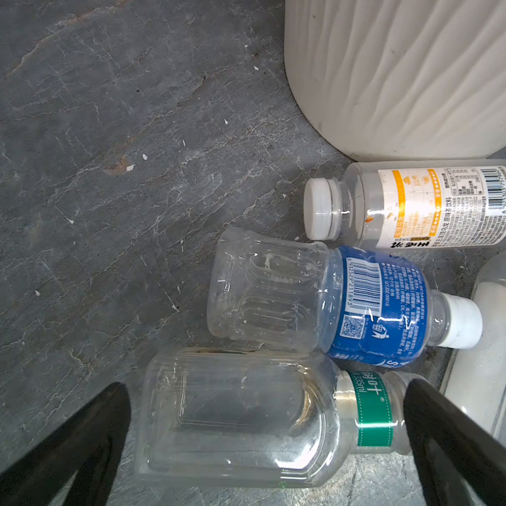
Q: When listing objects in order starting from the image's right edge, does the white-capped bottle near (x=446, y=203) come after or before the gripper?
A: Before.
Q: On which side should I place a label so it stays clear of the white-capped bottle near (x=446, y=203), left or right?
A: Left.
